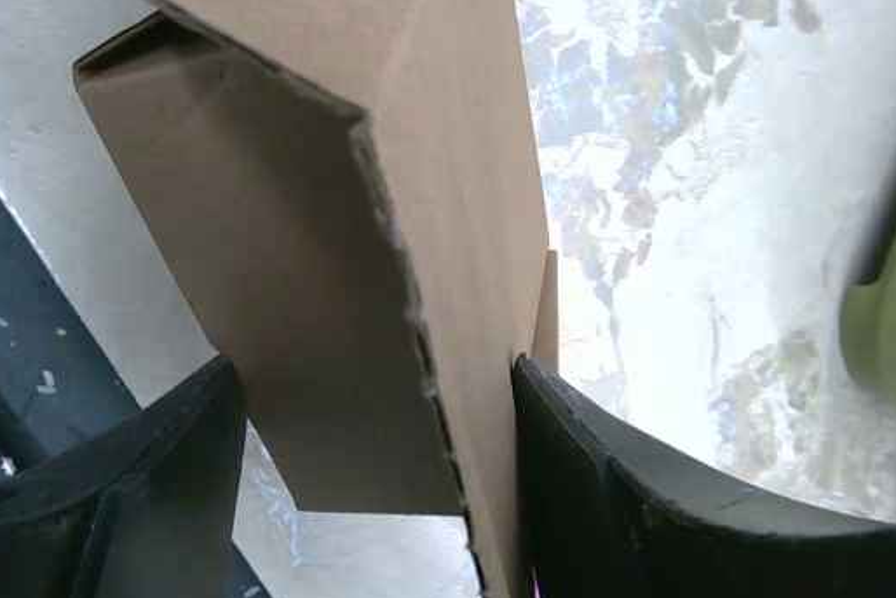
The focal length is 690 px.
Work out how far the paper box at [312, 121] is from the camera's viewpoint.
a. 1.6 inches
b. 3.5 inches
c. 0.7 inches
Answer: b
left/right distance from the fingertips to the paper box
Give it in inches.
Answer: left 0.3 inches
